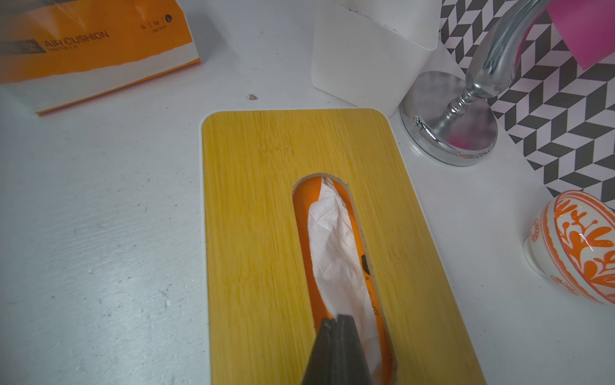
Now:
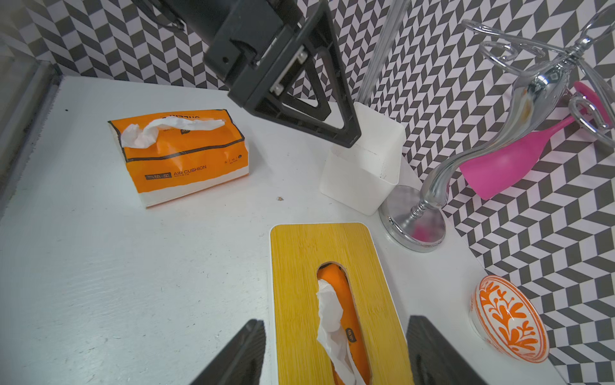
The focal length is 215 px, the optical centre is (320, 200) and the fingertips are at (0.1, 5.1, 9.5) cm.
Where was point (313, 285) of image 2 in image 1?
[285, 216]
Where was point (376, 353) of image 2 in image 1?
[403, 325]
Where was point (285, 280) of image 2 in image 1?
[231, 209]
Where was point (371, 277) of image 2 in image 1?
[394, 198]
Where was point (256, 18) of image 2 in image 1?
out of view
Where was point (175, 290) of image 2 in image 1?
[96, 232]
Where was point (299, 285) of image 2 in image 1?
[257, 216]
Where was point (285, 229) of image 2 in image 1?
[231, 120]
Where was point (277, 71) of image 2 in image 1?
out of view
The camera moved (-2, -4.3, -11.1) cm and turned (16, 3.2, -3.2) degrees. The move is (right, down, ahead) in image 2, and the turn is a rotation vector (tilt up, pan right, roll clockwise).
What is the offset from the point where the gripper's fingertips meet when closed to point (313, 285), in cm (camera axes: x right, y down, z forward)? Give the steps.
Same point in image 1: (285, 216)
Lens distortion: small
Corrected for the turn = (285, 216) rotated by (-16, -3.2, 3.2) degrees = (267, 277)
Shift in x = 267 - 313 = -46 px
Pixels from centre = 267 - 320 = -53 px
Depth = (focal length * move right - pixels from centre * move ahead) / shift = (215 * (-2) - (-53) * (-11.1)) / (-46) = (-430 - 588.3) / (-46) = -1018.3 / (-46) = 22.1 cm
Right of the camera ≈ -0.8 cm
Down from the camera ≈ 8.2 cm
Offset = (right, down, depth) - fingertips = (-0.8, 8.2, 22.1) - (0.1, 5.1, 9.5) = (-0.9, 3.1, 12.6) cm
If I closed now, would that point be between the fingertips? no
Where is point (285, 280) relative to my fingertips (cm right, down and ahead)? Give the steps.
Same point in image 1: (231, 209)
Lens distortion: small
Corrected for the turn = (231, 209) rotated by (-16, -3.2, 3.2) degrees = (209, 267)
Shift in x = 209 - 285 = -76 px
Pixels from centre = 209 - 320 = -111 px
Depth = (focal length * move right - pixels from centre * move ahead) / shift = (215 * (-2) - (-111) * (-11.1)) / (-76) = (-430 - 1232.1) / (-76) = -1662.1 / (-76) = 21.9 cm
Right of the camera ≈ -3.6 cm
Down from the camera ≈ 7.6 cm
Offset = (right, down, depth) - fingertips = (-3.6, 7.6, 21.9) - (0.1, 5.1, 9.5) = (-3.7, 2.5, 12.4) cm
If I closed now, would that point be between the fingertips? no
